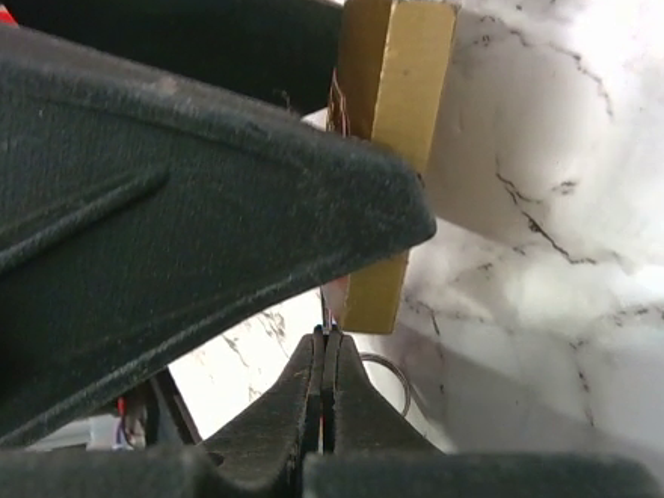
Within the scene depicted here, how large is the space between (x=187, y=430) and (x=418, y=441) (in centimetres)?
32.0

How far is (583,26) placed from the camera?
0.327 feet

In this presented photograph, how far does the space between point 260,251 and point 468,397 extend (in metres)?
0.070

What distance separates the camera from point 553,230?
10.7 cm

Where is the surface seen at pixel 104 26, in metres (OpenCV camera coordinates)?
(-0.051, -0.050, 0.136)

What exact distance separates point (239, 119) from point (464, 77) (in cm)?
7.0

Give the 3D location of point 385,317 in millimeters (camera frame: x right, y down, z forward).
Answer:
(9, 11, 94)

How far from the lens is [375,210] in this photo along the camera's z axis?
0.079 meters

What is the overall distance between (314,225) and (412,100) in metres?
0.021

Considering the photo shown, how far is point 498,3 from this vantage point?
11.7 centimetres

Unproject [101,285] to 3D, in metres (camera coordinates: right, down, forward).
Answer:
(-0.032, 0.005, 0.084)

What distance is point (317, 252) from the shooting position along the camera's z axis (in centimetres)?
8.2

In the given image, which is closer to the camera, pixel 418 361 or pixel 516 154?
pixel 516 154

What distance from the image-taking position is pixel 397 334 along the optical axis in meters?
0.153

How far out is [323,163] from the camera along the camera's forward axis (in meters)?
0.076

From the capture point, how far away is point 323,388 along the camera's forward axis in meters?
0.107

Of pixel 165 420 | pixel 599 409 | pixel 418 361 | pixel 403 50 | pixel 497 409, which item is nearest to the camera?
pixel 403 50

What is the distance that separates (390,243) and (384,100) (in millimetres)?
19

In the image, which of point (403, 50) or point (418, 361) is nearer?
point (403, 50)

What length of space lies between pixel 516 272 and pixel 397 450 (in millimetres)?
51

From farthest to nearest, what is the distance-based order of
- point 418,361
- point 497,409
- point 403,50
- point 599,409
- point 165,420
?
point 165,420 → point 418,361 → point 497,409 → point 599,409 → point 403,50

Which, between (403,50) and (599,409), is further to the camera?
(599,409)

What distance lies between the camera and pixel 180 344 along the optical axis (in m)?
0.085
